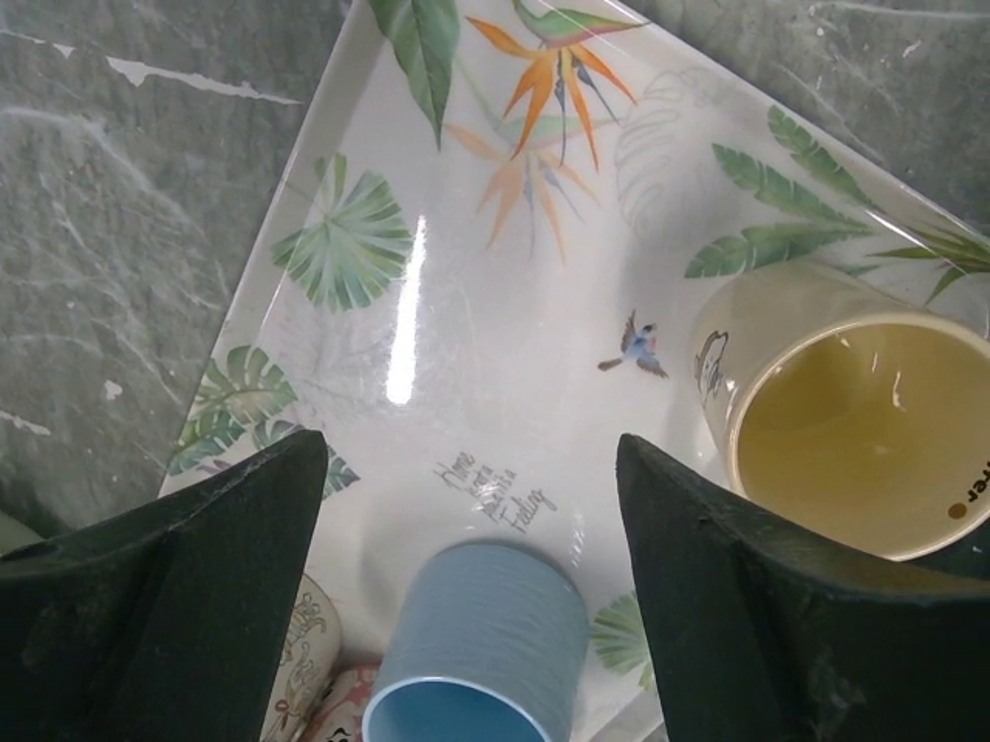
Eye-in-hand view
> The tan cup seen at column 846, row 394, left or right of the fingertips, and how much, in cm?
14.3 centimetres right, roughly.
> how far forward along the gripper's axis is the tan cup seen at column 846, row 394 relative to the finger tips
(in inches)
2.9 inches in the pointing direction.
